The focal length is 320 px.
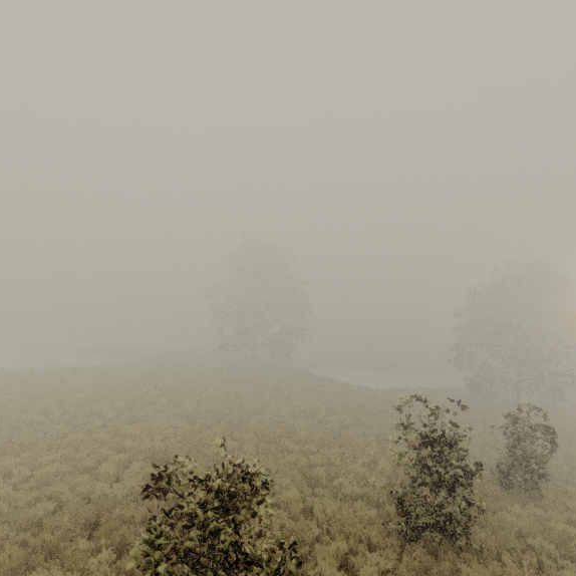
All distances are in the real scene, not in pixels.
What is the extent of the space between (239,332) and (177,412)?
21.6 meters

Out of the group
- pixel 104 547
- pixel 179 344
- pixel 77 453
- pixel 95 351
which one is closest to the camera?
pixel 104 547

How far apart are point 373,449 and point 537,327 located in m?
27.4

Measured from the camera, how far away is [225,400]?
21.9m

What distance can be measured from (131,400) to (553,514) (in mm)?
20739

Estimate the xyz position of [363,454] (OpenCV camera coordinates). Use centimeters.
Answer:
(338, 748, 1439)

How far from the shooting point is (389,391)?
32.2m

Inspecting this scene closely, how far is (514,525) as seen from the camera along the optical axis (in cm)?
996

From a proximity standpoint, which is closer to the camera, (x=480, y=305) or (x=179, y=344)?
(x=480, y=305)

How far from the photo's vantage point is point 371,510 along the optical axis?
968cm

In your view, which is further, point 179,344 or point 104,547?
point 179,344

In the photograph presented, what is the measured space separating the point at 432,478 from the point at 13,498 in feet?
37.6

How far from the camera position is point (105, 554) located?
680cm

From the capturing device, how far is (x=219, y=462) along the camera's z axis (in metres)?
12.6

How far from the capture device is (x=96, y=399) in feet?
64.0

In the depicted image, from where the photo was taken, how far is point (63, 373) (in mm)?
25210

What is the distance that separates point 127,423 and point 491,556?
15427 mm

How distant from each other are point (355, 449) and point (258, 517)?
964 cm

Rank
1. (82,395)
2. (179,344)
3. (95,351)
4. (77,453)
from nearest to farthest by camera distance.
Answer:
(77,453) → (82,395) → (95,351) → (179,344)

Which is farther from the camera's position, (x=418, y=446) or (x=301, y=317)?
(x=301, y=317)

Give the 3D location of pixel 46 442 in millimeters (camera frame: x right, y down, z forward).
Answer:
(-9783, 6290, 12906)
